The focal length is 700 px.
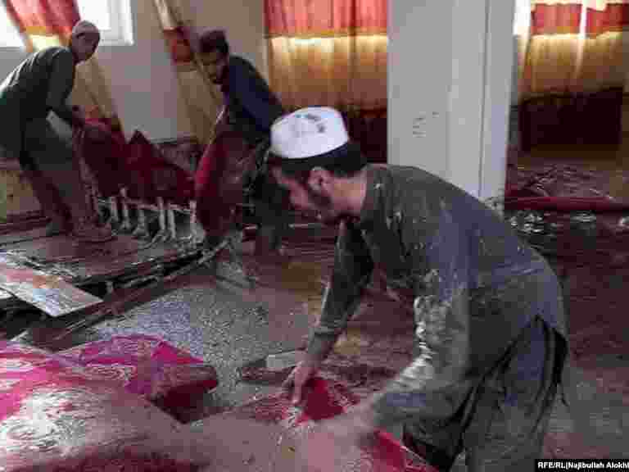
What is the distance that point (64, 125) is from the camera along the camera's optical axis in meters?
5.95

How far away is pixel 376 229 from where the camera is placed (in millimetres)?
1571

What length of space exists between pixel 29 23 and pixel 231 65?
7.29ft

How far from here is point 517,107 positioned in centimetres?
940

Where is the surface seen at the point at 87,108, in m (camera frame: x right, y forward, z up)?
(-1.98, 5.96, 1.11)

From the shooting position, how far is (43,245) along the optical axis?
4.79 m

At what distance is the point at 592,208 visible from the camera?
5.95 m

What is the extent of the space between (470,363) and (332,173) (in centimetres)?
61

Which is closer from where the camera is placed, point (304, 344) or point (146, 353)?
point (146, 353)

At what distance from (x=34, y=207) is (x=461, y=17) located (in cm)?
398

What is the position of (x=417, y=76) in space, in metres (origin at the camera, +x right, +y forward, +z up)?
(0.57, 3.87, 0.88)

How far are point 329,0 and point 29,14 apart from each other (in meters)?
3.30

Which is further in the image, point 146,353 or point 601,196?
point 601,196

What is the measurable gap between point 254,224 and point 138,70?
2410mm

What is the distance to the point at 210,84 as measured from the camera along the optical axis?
690 cm

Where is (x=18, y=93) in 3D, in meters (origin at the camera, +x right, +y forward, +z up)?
(-2.04, 4.70, 0.98)

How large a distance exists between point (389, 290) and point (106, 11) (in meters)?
4.12

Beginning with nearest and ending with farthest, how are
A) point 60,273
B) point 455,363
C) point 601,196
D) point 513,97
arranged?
point 455,363 → point 60,273 → point 601,196 → point 513,97

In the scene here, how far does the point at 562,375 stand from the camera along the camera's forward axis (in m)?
1.73

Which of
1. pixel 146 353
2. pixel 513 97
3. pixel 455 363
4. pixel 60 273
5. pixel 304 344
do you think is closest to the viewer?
pixel 455 363

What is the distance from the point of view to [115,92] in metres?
6.33

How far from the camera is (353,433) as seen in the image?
149 centimetres

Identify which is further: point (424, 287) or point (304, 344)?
point (304, 344)
